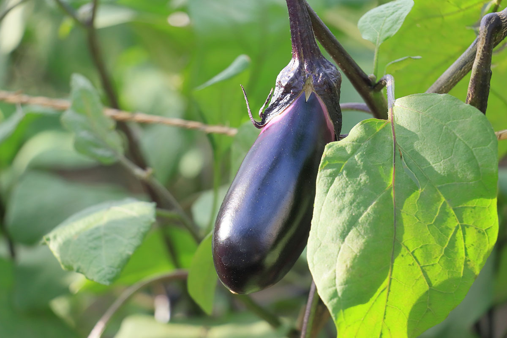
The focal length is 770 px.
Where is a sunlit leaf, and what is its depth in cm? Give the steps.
Location: (102, 238)
Endpoints: (58, 260), (154, 208)
Apparent size = sqrt((154 - 58)^2 + (260 - 208)^2) = 109 px
True size ≈ 7.5 cm
Depth = focal length * true size / apparent size = 770 * 7.5 / 109 = 53.0 cm
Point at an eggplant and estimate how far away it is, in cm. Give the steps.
Location: (272, 199)
Endpoints: (235, 292), (313, 93)
Apparent size = sqrt((313 - 235)^2 + (292 - 93)^2) = 214 px
True size ≈ 12.2 cm
Depth = focal length * true size / apparent size = 770 * 12.2 / 214 = 43.9 cm
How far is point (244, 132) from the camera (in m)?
0.57
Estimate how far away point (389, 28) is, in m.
0.49
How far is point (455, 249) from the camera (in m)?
0.42
